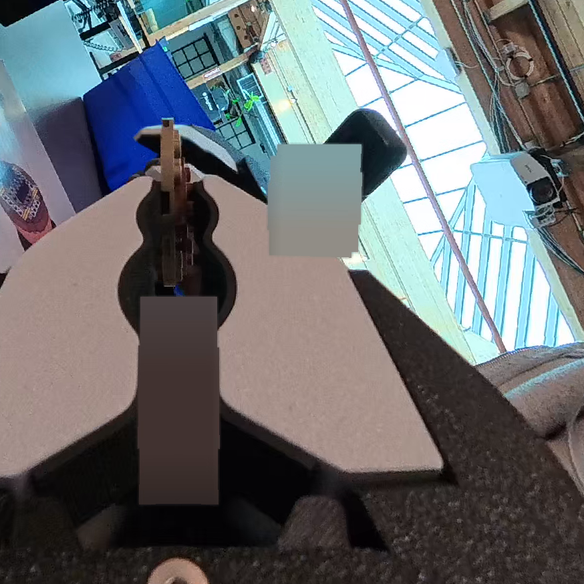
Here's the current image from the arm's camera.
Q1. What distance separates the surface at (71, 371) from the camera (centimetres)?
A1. around 7.4 centimetres

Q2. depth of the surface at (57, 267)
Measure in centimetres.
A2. around 9.0 centimetres

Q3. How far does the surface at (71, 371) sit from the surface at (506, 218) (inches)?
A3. around 182.5 inches

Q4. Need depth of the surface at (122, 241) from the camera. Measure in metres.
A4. around 0.098 metres

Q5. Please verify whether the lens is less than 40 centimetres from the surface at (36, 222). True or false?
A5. true

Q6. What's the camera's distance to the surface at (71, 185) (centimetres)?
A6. around 34.7 centimetres

